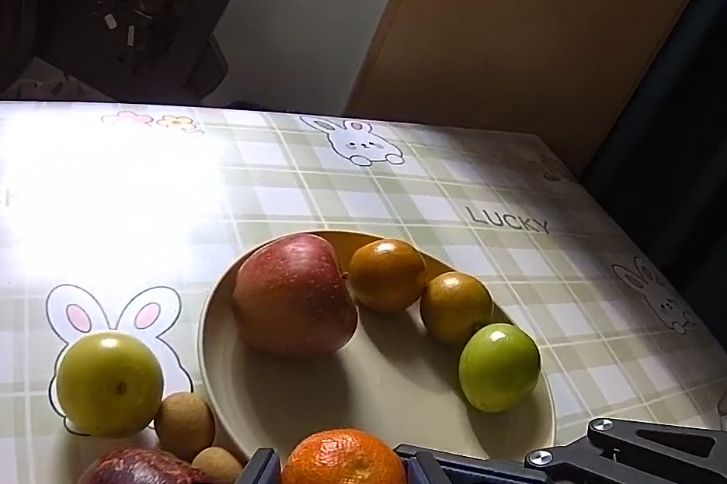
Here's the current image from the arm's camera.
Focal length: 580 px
If the green fruit located at (499, 368) tows the red apple located at (291, 296) behind it, which way is the pair heading in the image, left or right?
Right.

If the arm picks up the dark red fruit located at (136, 478) and sets it down on the green fruit located at (499, 368), is its sideways motion in the image rightward?
Yes.

If a gripper meant to grasp the rightmost of the red apple located at (291, 296) or the yellow-green apple located at (109, 383) in the image slipped onto the other one, which did it end up grasping?
The yellow-green apple.

If the dark red fruit located at (136, 478) were put where the red apple located at (291, 296) is and the red apple located at (291, 296) where the dark red fruit located at (136, 478) is, would the red apple located at (291, 296) be moving away from the camera?
No.

